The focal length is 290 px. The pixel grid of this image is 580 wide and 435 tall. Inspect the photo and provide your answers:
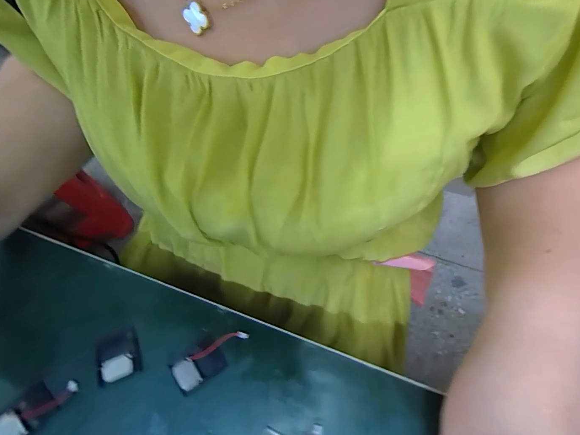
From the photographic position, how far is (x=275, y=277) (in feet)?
0.939

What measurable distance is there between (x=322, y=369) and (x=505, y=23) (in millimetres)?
205

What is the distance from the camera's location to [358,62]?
0.123 m

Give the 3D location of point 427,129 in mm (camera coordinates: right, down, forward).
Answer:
(65, -41, 134)

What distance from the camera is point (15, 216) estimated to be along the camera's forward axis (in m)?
0.234

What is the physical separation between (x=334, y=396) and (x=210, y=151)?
0.563 ft

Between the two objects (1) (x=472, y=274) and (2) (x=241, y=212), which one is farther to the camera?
(1) (x=472, y=274)

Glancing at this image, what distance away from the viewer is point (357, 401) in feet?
0.607

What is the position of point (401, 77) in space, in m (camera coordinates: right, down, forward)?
(0.048, -0.060, 0.123)

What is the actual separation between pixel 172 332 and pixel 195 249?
0.348 ft

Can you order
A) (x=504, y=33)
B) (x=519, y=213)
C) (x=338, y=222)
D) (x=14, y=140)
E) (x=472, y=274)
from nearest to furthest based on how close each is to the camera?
1. (x=504, y=33)
2. (x=338, y=222)
3. (x=519, y=213)
4. (x=14, y=140)
5. (x=472, y=274)

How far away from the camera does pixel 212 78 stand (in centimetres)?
14.5

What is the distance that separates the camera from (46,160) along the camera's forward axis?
0.278m

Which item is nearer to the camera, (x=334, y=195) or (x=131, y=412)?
(x=334, y=195)

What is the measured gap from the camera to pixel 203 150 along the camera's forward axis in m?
0.155

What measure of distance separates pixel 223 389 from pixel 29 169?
247 millimetres

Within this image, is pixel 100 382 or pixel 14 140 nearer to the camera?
pixel 100 382

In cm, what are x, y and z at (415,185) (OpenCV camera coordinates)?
(7.0, -1.8, 15.9)

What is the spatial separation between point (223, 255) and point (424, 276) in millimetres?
280

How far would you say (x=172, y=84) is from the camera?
0.491 ft

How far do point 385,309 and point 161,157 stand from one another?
282 mm

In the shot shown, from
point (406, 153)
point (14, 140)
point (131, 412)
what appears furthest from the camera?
point (14, 140)

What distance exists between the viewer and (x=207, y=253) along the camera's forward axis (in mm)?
290
